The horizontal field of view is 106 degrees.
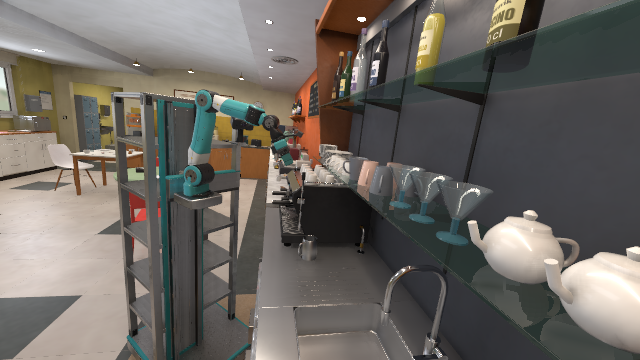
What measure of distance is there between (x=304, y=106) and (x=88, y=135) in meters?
6.36

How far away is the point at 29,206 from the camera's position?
3701 millimetres

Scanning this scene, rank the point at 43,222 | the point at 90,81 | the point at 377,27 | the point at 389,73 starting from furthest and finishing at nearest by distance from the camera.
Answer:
the point at 90,81 → the point at 43,222 → the point at 377,27 → the point at 389,73

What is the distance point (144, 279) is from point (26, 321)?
4.295ft

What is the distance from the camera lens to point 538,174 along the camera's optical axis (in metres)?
0.56

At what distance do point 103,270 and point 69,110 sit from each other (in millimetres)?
6405

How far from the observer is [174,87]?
6.65m

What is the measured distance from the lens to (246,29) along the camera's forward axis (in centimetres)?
259.4

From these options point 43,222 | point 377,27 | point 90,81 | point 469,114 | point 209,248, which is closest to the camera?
point 469,114

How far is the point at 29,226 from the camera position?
3.12 m

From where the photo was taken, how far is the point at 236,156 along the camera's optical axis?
1472 mm

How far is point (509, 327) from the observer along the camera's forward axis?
60.7 centimetres

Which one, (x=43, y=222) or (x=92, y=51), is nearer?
(x=43, y=222)

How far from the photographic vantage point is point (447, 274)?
82.1 cm

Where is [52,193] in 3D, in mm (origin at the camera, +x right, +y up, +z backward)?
(-4696, -237, -4311)

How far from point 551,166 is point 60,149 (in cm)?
665.3

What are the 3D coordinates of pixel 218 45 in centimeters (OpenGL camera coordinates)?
(-160.4, 212.5, -388.0)

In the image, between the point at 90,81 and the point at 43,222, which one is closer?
the point at 43,222

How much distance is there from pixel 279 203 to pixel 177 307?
0.82 meters

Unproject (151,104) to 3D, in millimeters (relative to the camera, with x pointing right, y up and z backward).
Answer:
(-765, 343, -1115)

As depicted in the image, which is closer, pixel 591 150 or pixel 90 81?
pixel 591 150

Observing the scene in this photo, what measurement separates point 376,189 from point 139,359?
5.884ft

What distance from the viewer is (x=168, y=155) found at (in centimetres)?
119.3
